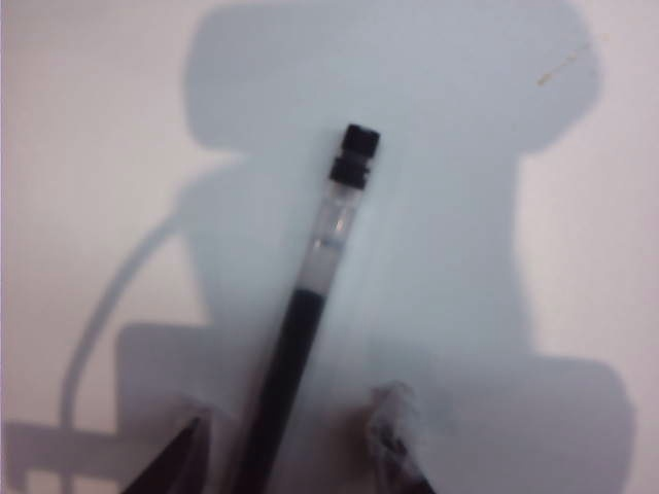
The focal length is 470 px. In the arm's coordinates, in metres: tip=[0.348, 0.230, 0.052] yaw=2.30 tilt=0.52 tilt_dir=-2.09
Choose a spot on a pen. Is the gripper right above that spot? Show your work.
Pen: at (310, 310)
Going straight down, the gripper lands at: (300, 413)
Gap right in the picture ≈ 0.002 m
Gap up in the picture ≈ 0.023 m
Picture right, in the arm's axes = (cos(yaw), sin(yaw)) = (cos(2.30), sin(2.30)) = (-0.666, 0.746)
Picture up, in the arm's axes = (-sin(yaw), cos(yaw)) = (-0.746, -0.666)
Move = gap right * picture right + gap up * picture up = 0.002 * (-0.666, 0.746) + 0.023 * (-0.746, -0.666) = (-0.018, -0.014) m
Goal = tip + move = (0.348, 0.230) + (-0.018, -0.014) = (0.330, 0.216) m
Distance to move = sqrt((-0.018)^2 + (-0.014)^2) = 0.023 m
Lined up (within 0.02 m)? 0.023 >= 0.02, so no
